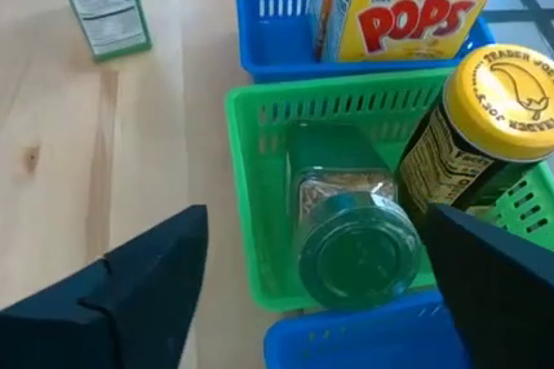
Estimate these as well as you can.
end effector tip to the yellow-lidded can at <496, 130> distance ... 8.1 centimeters.
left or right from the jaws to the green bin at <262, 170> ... Left.
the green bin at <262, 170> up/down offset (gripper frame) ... 4.4 centimeters down.
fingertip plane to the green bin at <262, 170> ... 14.1 centimeters.
